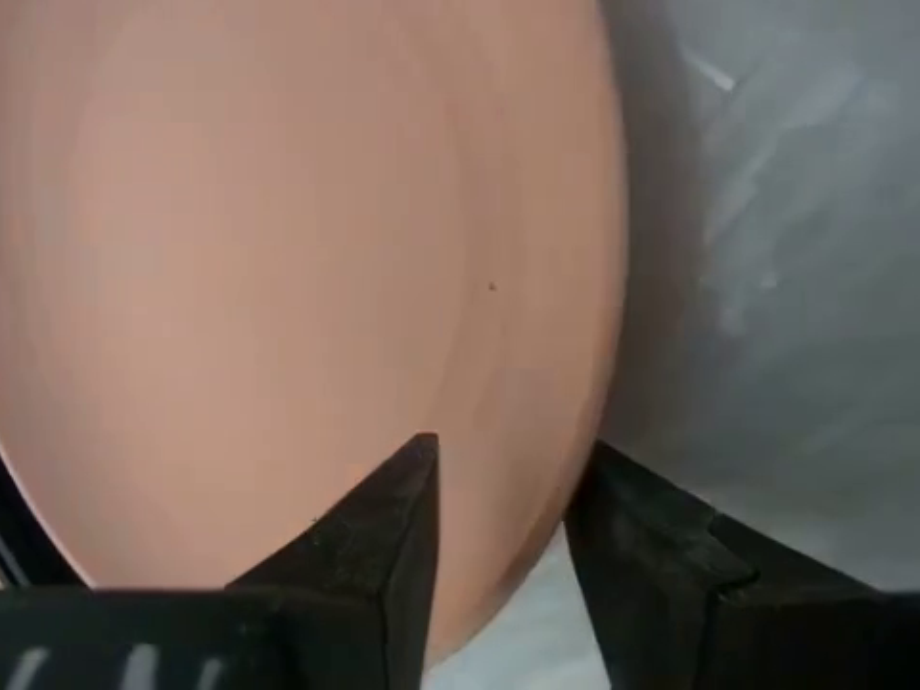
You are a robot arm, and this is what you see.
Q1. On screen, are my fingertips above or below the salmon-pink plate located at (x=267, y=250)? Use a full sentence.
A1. In the picture, the fingertips are below the salmon-pink plate located at (x=267, y=250).

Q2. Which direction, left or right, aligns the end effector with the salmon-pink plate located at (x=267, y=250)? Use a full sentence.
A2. To reach the salmon-pink plate located at (x=267, y=250), the hand has to go left.

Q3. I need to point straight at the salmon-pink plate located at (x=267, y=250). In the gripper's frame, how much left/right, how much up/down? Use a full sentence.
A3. It's 5.2 centimeters to the left and 2.8 centimeters up in the gripper's frame.

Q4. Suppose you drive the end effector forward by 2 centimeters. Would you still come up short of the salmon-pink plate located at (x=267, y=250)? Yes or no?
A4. Yes

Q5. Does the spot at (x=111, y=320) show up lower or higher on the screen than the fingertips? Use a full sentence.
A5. The spot at (x=111, y=320) is higher in the picture.

